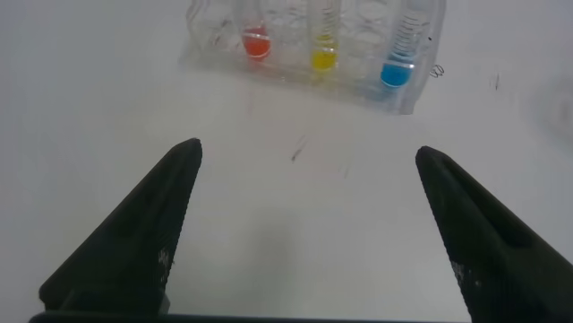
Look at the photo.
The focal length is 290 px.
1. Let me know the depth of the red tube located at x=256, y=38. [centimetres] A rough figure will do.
That's 31 centimetres.
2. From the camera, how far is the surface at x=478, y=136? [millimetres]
Somewhere near 288 millimetres.
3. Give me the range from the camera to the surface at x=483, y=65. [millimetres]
Approximately 319 millimetres.
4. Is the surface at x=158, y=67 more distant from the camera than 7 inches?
Yep.
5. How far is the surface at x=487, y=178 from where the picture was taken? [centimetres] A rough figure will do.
27 centimetres from the camera.
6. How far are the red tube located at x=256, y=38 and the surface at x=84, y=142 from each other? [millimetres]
Roughly 228 millimetres in a straight line.
